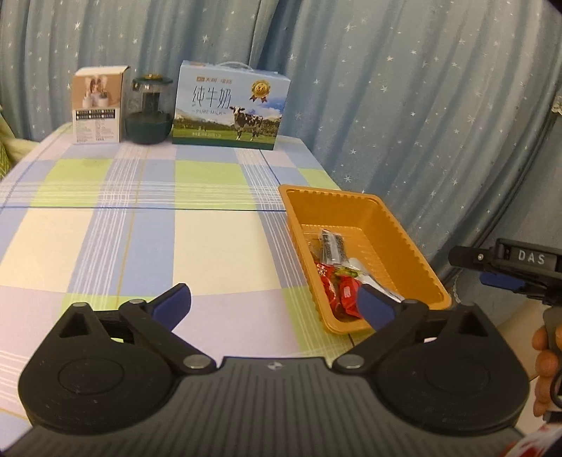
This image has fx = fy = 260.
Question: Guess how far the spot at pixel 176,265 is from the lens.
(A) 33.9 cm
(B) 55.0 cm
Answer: (A)

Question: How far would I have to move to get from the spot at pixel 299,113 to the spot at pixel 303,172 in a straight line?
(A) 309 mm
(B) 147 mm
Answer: (A)

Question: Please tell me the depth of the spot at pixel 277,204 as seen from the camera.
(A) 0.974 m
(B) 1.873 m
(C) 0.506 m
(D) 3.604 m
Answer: (C)

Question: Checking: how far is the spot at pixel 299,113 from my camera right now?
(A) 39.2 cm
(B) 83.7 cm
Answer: (B)

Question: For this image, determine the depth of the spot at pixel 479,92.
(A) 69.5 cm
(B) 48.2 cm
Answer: (A)

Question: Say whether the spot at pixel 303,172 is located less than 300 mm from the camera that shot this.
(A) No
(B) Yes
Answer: (A)

